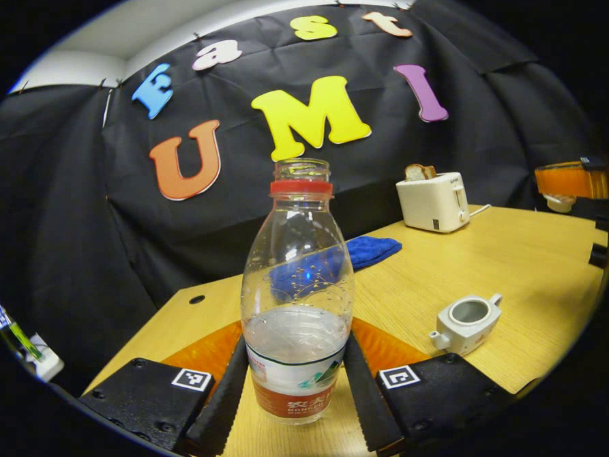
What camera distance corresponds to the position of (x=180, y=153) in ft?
2.05

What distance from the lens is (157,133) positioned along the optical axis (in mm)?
612

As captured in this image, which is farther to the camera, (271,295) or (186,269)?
(186,269)

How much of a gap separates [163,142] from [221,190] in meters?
0.34

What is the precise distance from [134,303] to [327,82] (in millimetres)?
1118

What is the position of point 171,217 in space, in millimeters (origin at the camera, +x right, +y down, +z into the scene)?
(-449, -44, 639)

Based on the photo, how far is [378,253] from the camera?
1.507ft

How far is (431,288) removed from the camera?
29.3 cm

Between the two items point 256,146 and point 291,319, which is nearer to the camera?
point 291,319

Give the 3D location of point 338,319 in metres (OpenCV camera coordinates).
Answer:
(0.016, 0.048, 0.093)

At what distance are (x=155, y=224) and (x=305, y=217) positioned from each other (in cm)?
75.0

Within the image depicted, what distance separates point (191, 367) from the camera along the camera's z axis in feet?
0.23

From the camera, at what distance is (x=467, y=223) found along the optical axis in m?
0.47

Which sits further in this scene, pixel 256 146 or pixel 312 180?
pixel 256 146

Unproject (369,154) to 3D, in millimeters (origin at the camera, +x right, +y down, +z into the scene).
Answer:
(201, -259, 617)

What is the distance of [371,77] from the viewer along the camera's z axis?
22.49 inches

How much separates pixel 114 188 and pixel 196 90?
0.54m

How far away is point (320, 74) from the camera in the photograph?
0.57 metres

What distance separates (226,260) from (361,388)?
0.67 m

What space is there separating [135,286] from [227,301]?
47.1 centimetres

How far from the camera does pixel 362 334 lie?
0.11 meters
